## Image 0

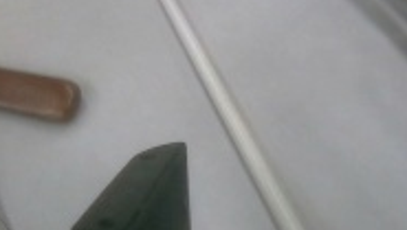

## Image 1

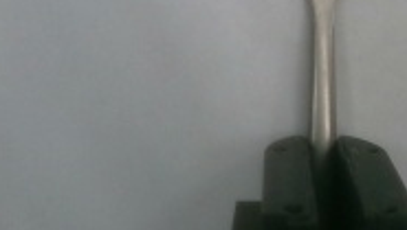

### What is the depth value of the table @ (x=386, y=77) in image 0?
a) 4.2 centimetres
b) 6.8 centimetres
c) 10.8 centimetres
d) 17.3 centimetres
d)

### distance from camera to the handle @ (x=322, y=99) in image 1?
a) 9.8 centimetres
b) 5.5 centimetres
a)

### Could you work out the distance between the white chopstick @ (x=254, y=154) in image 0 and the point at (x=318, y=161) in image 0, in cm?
2.3 centimetres

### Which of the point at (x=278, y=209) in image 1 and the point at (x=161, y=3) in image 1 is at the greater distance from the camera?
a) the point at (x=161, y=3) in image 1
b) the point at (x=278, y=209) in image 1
a)

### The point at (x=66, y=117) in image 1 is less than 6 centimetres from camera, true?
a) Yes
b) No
b)

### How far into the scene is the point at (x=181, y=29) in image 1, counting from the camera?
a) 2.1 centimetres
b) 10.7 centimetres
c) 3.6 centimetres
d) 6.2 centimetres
b)

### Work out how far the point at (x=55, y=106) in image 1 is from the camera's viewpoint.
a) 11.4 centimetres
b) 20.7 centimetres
a)

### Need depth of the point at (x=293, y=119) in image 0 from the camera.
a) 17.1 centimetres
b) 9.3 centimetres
a)

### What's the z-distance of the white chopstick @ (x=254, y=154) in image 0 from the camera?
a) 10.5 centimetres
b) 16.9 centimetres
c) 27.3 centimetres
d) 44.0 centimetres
b)

